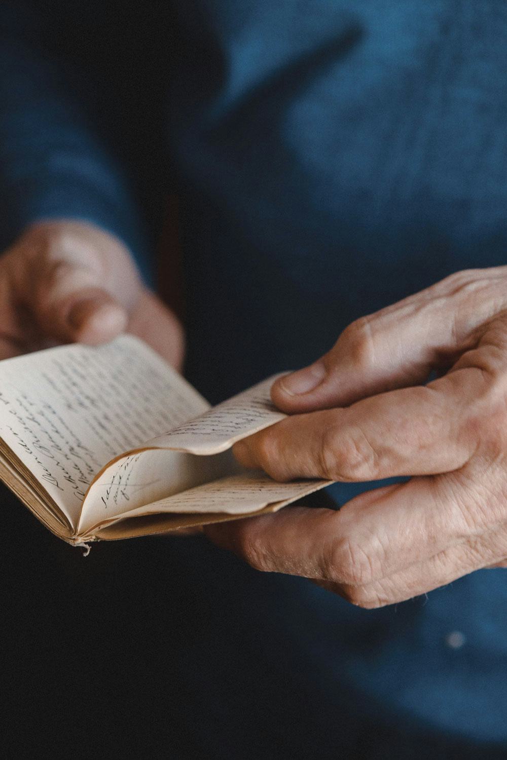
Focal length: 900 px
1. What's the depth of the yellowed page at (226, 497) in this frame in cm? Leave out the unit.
30.0
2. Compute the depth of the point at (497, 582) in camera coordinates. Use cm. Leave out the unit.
43.2
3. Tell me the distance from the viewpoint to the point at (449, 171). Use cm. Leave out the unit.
41.5
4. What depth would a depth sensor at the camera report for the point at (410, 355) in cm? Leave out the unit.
33.1
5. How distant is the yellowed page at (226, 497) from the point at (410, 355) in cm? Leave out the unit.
8.8
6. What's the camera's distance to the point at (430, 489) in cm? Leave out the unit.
31.4
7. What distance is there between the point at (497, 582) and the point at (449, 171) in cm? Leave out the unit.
19.7
